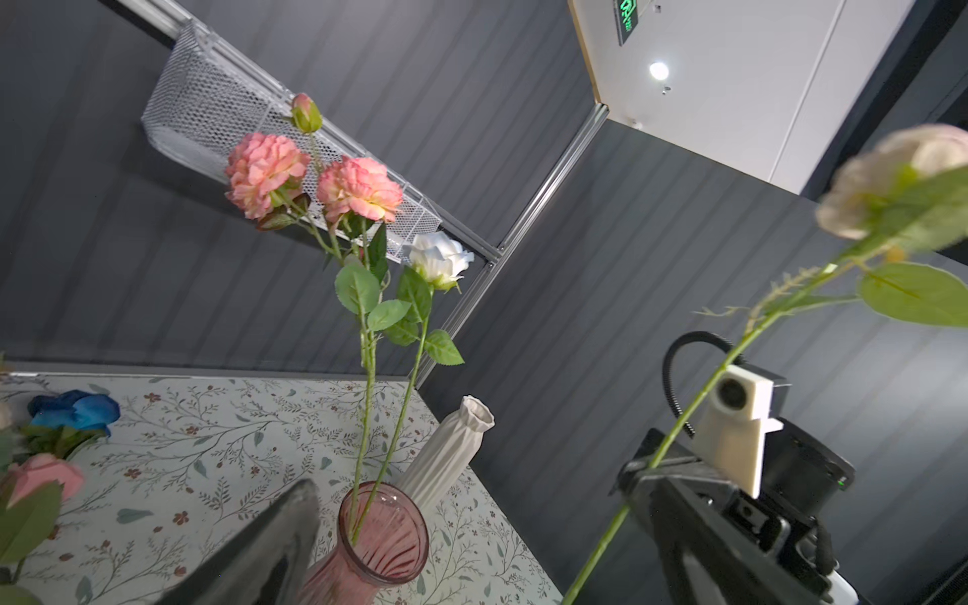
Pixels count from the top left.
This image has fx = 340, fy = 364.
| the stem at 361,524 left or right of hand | Left |
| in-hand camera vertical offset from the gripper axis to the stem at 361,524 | Down: 0.244 meters |
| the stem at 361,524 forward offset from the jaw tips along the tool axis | 0.148 meters |
